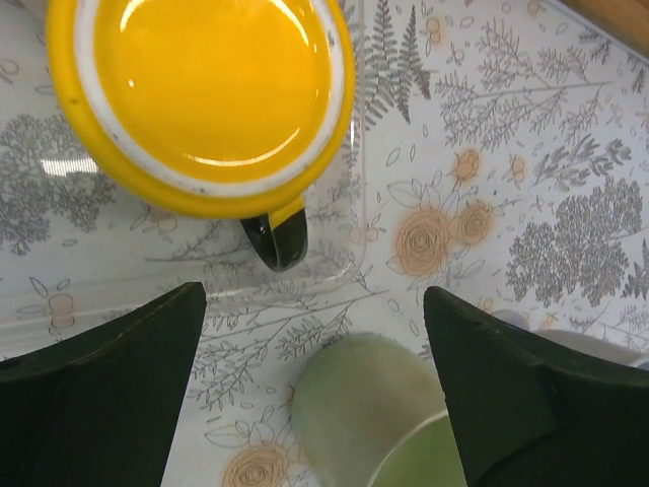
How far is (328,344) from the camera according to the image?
0.23 metres

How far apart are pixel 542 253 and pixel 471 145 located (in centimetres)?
10.8

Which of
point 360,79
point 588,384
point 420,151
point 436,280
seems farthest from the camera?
point 436,280

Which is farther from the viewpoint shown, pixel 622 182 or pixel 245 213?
pixel 622 182

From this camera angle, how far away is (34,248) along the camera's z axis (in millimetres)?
168

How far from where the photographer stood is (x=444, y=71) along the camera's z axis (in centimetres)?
23.0

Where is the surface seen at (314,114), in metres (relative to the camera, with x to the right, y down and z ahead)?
(0.000, -0.039, 0.115)

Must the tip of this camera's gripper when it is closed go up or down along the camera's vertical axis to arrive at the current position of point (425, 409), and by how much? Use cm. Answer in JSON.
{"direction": "down", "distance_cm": 4.9}

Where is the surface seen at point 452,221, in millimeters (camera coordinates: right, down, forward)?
(87, -16, 254)

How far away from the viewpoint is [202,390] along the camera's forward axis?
21.1 centimetres

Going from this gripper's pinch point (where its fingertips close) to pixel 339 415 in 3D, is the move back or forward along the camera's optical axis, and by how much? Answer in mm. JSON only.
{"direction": "forward", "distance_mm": 35}

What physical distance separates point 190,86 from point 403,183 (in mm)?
156

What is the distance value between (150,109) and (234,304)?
0.13m

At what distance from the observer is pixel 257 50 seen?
10.6cm

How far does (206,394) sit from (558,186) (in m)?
0.28

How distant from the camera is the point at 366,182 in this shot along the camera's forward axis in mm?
224

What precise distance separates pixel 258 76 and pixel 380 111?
0.413ft

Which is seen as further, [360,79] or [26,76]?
[360,79]

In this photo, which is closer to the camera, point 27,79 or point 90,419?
point 90,419

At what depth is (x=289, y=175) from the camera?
115 millimetres

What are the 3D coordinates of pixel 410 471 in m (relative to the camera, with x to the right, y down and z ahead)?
(0.053, 0.127, 0.224)

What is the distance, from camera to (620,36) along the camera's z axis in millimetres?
274

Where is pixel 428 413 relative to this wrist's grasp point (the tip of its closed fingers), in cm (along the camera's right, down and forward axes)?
(4.7, 4.9, 1.1)

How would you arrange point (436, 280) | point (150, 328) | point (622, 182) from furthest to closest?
point (622, 182)
point (436, 280)
point (150, 328)

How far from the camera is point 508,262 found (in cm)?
28.1

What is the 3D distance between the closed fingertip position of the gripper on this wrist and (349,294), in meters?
0.09

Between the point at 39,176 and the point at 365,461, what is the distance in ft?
0.58
